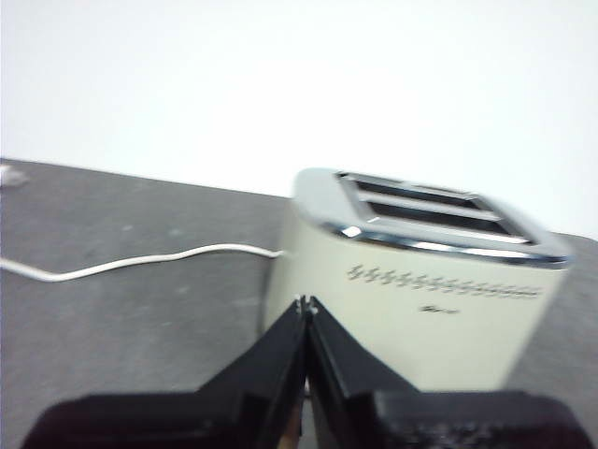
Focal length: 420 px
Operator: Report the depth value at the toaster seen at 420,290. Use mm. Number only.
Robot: 338
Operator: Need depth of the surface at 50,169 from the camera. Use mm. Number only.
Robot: 720
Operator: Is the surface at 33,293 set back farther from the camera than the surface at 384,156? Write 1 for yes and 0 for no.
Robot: 0
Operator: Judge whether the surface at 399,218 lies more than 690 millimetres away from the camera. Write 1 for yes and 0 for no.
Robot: 0
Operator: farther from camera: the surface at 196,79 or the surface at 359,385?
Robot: surface at 196,79
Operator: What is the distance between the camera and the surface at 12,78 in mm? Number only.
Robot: 665
